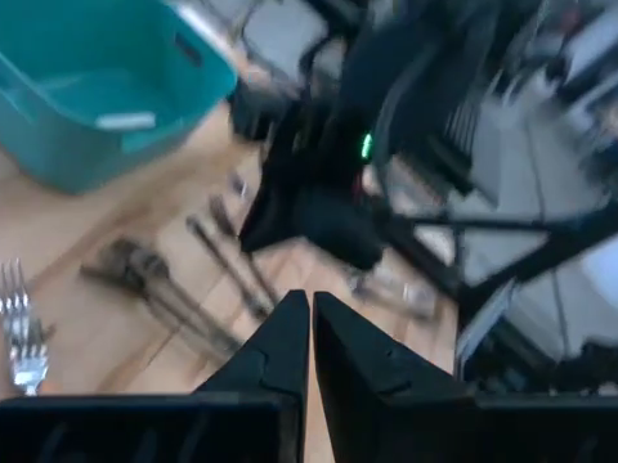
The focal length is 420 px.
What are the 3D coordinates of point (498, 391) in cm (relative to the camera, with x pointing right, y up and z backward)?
(36.2, -30.8, -82.7)

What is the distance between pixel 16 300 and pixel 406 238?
0.62m

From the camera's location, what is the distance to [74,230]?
402mm

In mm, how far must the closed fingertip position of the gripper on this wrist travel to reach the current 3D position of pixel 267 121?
188

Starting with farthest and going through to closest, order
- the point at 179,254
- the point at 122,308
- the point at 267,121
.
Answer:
the point at 179,254 > the point at 122,308 > the point at 267,121

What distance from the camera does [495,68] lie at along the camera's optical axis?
0.27m

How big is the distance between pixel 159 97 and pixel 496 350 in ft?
2.37

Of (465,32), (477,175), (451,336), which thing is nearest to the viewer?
(465,32)

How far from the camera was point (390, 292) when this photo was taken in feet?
2.22

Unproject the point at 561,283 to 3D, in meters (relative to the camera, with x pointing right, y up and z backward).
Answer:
(2.096, -0.436, -3.640)

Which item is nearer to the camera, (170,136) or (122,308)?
(122,308)

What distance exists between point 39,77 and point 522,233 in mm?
708

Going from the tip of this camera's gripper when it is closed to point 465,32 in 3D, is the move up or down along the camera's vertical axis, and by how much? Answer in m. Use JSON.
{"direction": "up", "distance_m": 0.127}

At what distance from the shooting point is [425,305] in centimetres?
71.9

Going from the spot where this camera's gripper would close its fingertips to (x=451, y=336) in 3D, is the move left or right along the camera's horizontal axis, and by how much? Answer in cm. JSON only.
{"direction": "right", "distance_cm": 23.3}

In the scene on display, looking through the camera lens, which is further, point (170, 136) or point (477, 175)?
point (477, 175)

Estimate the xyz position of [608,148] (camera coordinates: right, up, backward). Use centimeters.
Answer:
(321.6, 89.6, -476.8)

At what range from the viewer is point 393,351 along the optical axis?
73 millimetres

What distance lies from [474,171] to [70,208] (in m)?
0.93

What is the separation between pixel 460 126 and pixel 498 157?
0.701 feet

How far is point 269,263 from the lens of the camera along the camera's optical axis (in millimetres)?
545

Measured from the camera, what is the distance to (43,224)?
38.5 cm

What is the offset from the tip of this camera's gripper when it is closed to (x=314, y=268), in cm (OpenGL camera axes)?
(0.6, -3.2, -48.5)

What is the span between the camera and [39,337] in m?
0.33

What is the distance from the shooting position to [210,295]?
46.0 cm

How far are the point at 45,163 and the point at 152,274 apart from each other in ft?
0.49
